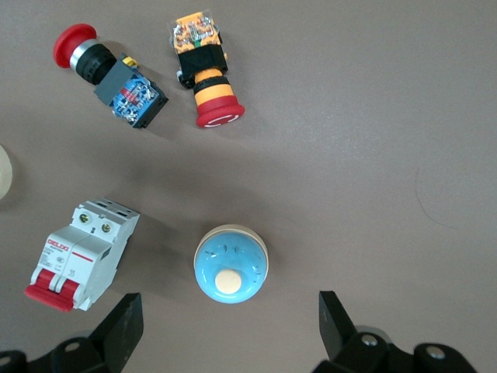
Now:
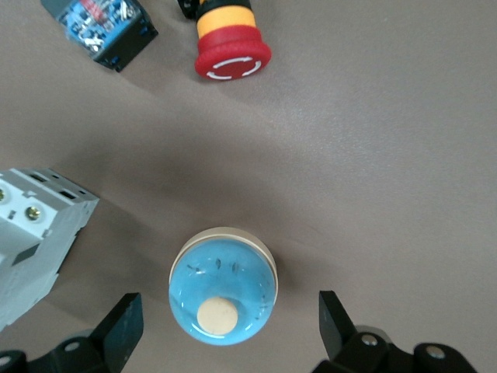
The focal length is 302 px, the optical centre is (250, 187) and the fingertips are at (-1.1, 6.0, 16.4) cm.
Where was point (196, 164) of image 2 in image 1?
[203, 183]
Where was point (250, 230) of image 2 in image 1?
[245, 224]
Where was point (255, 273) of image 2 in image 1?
[250, 252]
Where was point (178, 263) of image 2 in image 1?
[199, 251]
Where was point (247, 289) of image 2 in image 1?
[246, 263]
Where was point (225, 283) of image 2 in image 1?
[231, 260]
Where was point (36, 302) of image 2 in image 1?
[105, 289]
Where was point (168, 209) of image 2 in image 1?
[187, 216]
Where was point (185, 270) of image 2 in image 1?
[204, 255]
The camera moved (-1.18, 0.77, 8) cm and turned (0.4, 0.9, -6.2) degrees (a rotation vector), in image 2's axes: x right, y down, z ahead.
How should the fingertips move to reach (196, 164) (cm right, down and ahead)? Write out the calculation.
Same point in image 1: (203, 183)
Lens distortion: small
With the camera's turn undone = (203, 183) rotated by (-0.4, -0.9, 6.2) degrees = (199, 180)
Disparity in y = 180 − 164 = 16 px
Pixels from centre = 180 − 187 = -7 px
Depth = (focal length × move down − pixels from centre × move ahead) / disparity = (302 × 0.77 − (-7) × 8) / 16 = (232.54 − (-56)) / 16 = 288.54 / 16 = 18.0 cm
Right of the camera = (x − centre x) × depth / focal length = (196 − 250) × 18.0 / 302 = -3.2 cm
Down from the camera = (y − centre y) × depth / focal length = (164 − 187) × 18.0 / 302 = -1.4 cm
Offset = (right, down, depth) − fingertips = (-3.2, -1.4, 18.0) − (-1.1, 6.0, 16.4) = (-2.1, -7.4, 1.6) cm
Between the fingers? no
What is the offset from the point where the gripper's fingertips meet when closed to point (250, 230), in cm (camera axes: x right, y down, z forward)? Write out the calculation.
Same point in image 1: (245, 224)
Lens distortion: small
With the camera's turn undone = (245, 224) rotated by (-0.4, -0.9, 6.2) degrees = (236, 225)
Disparity in x = 236 − 250 = -14 px
Pixels from centre = 236 − 250 = -14 px
Depth = (focal length × move right − pixels from centre × move ahead) / disparity = (302 × (-1.18) − (-14) × 8) / (-14) = (-356.36 − (-112)) / (-14) = -244.36 / (-14) = 17.5 cm
Right of the camera = (x − centre x) × depth / focal length = (250 − 250) × 17.5 / 302 = 0.0 cm
Down from the camera = (y − centre y) × depth / focal length = (230 − 187) × 17.5 / 302 = 2.5 cm
Offset = (right, down, depth) − fingertips = (0.0, 2.5, 17.5) − (-1.1, 6.0, 16.4) = (1.1, -3.5, 1.1) cm
Between the fingers? no
